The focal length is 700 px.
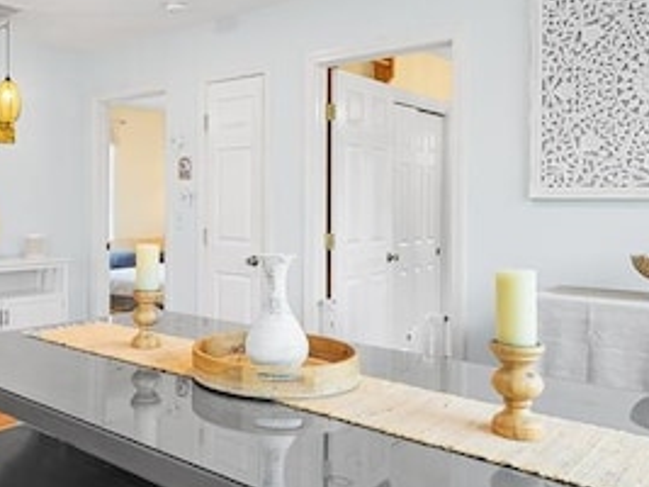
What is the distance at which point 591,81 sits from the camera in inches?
118

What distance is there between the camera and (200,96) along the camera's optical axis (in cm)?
431

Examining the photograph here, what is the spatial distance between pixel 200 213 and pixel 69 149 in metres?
1.33

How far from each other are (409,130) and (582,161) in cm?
190

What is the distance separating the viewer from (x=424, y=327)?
2.82 metres

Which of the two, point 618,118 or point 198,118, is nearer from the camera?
point 618,118

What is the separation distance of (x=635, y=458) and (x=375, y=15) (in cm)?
280

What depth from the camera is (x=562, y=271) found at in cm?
312

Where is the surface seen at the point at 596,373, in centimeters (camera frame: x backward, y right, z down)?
(-261, 91, 45)

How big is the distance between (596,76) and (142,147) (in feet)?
18.4

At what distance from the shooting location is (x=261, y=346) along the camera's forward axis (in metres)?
1.57

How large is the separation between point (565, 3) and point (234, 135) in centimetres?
189

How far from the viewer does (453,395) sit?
1621mm

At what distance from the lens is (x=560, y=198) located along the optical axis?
10.2 feet

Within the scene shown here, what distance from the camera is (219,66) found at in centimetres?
421

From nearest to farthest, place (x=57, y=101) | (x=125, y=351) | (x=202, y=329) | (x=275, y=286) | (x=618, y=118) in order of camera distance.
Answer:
(x=275, y=286) < (x=125, y=351) < (x=202, y=329) < (x=618, y=118) < (x=57, y=101)

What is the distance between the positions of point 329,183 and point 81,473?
2.37 m

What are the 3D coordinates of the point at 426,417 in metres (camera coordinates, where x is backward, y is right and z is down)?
(-1.44, 0.19, 0.35)

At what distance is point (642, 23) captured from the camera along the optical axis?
2911 millimetres

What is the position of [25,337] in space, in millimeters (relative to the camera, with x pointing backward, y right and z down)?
(-2117, -958, 300)

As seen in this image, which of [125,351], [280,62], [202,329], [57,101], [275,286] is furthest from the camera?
[57,101]

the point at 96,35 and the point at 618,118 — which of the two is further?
the point at 96,35

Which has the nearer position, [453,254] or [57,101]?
[453,254]
